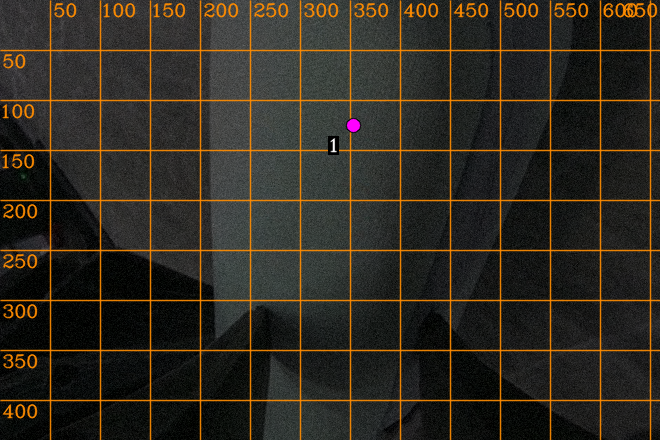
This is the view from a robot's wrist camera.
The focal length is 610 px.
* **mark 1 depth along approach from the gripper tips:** 0.006 meters
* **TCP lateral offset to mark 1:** 0.003 meters right
